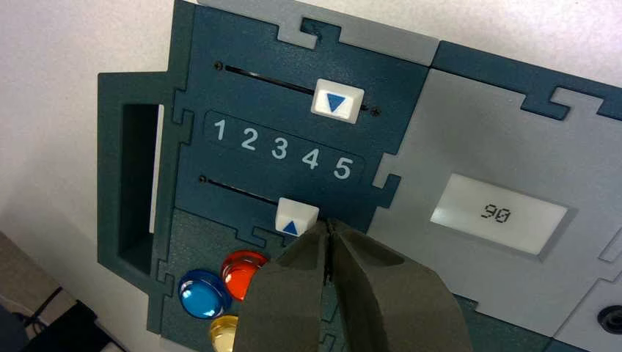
Looking at this photo, what's the depth of the surface at <540, 254> in meters? Roughly is fine. around 0.14 metres
Work out which of the surface at <483, 303> and the surface at <114, 302> is closer to the camera. the surface at <483, 303>
What depth would a depth sensor at the camera report for the display @ <497, 213> in meters? Roughly is fine. around 0.13 metres
which of the surface at <509, 132> and the surface at <43, 247> does the camera see from farther away the surface at <43, 247>
